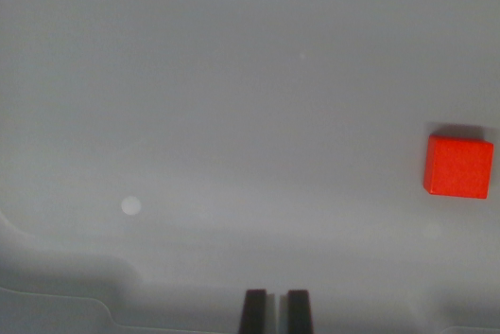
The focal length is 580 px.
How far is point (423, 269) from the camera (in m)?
0.477
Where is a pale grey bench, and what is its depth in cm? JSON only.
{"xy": [256, 50], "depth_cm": 45.3}
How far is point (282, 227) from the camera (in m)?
0.472
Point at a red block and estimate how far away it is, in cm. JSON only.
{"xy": [458, 167], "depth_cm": 44.6}
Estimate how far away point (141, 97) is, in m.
0.457
